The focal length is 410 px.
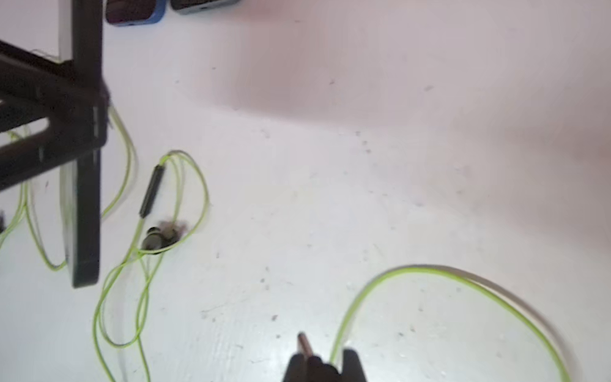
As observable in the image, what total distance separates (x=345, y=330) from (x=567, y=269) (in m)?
0.110

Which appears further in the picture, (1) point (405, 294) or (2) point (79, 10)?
(1) point (405, 294)

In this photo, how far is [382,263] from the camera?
8.38 inches

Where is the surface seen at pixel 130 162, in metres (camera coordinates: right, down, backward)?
(-0.135, -0.022, -0.328)

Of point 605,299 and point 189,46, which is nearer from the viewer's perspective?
point 605,299

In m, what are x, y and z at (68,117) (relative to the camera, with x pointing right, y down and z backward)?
(-0.076, -0.023, -0.136)

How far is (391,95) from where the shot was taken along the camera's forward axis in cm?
21.2

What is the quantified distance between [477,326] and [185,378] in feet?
0.621

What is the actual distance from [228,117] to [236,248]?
0.080 m

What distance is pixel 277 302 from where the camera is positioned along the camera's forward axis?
24.7cm

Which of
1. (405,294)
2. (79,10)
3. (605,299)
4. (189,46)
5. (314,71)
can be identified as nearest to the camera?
(79,10)

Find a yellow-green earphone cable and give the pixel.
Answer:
(544, 338)

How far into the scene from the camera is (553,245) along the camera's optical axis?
17.1 cm

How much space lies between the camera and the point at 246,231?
262 millimetres

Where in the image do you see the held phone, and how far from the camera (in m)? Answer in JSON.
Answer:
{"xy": [83, 28], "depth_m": 0.126}

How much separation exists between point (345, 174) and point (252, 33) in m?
0.113

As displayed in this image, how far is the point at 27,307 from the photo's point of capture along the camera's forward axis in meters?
0.396

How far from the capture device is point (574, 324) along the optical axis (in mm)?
167

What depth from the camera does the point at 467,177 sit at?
0.190 m
